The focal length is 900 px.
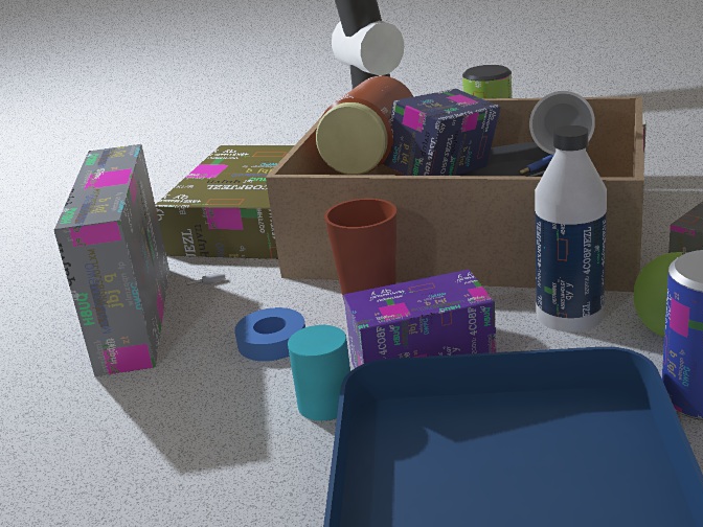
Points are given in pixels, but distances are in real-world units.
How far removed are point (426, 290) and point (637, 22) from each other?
1.31m

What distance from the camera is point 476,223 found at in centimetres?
90.5

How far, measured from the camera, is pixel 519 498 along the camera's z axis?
646 millimetres

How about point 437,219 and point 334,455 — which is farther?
point 437,219

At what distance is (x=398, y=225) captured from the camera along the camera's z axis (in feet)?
3.05

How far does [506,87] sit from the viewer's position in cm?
120.2

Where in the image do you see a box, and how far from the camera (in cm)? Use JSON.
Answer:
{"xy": [115, 259], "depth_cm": 80.7}

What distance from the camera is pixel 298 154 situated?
101.8cm

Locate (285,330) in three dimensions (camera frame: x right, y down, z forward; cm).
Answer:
(-6.3, 6.4, 85.9)

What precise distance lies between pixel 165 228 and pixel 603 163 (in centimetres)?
53.4

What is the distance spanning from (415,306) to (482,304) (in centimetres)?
5.7

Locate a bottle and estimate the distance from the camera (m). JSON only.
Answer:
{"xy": [570, 236], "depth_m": 0.795}

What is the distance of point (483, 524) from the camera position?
2.057 feet

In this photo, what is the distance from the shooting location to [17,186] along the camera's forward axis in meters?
1.35

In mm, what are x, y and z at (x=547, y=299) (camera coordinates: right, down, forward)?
(183, 34, 838)

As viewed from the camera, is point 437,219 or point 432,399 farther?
point 437,219

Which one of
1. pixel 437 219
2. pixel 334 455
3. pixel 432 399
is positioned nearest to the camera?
pixel 334 455

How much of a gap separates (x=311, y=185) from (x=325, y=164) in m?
0.18

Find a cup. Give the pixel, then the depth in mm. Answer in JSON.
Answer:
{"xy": [364, 245], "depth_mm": 833}

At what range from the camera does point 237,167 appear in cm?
114.0
